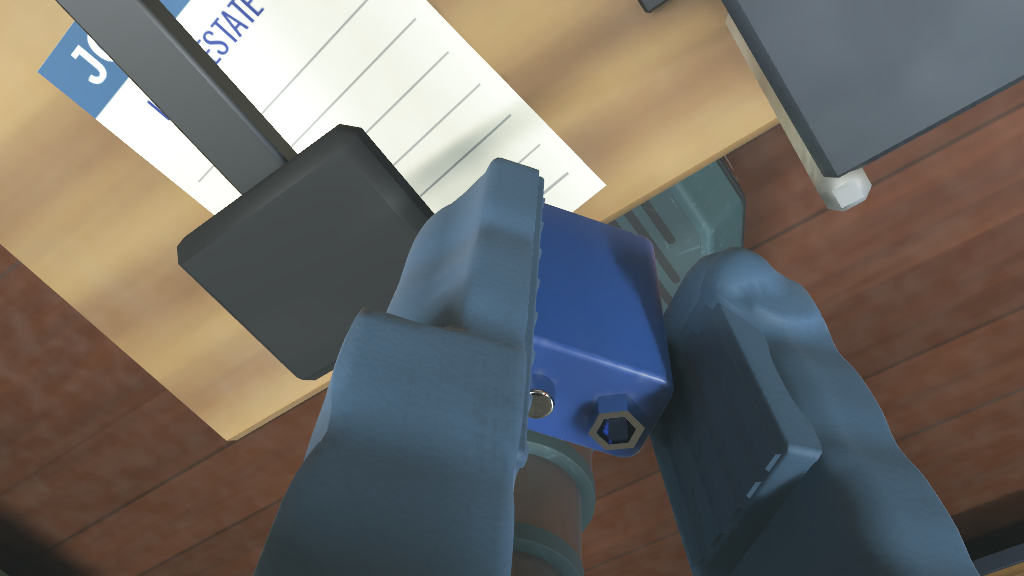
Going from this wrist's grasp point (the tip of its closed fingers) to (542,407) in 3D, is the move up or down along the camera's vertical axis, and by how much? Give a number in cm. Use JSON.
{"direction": "down", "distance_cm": 2.4}

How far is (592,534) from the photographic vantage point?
1547 millimetres

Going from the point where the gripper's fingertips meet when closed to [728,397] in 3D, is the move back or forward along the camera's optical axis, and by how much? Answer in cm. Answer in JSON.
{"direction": "back", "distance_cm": 2.9}

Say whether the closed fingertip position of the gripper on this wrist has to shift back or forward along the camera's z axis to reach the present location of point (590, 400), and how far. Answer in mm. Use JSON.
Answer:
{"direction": "back", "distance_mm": 22}

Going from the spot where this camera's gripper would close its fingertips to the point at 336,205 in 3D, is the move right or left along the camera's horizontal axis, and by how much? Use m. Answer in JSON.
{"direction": "left", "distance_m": 0.042}

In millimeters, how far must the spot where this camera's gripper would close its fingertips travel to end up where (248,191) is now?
84

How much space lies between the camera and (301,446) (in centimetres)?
147.4

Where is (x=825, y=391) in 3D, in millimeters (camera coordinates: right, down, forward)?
(43, 14, 116)

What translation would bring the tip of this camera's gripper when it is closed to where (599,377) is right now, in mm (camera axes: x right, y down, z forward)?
(12, 20, -24)

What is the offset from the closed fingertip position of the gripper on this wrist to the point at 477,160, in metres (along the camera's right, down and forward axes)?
(-0.012, -0.034, 0.119)

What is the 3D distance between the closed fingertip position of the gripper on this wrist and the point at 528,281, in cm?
4.0

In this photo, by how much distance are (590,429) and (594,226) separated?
0.152 feet

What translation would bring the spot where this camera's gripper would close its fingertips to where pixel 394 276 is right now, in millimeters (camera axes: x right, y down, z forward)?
(-30, 4, 54)

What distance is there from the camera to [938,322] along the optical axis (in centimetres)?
125.7

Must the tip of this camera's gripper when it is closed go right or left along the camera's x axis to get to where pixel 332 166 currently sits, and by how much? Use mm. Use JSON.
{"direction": "left", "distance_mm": 42}

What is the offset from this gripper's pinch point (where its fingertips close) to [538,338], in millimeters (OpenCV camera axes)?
(3, 14, -27)

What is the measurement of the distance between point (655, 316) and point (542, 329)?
24 mm

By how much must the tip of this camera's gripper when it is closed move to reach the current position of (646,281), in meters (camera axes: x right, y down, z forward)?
(0.022, 0.005, -0.002)

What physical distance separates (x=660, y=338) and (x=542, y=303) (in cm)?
2.0

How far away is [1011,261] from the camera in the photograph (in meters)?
1.195
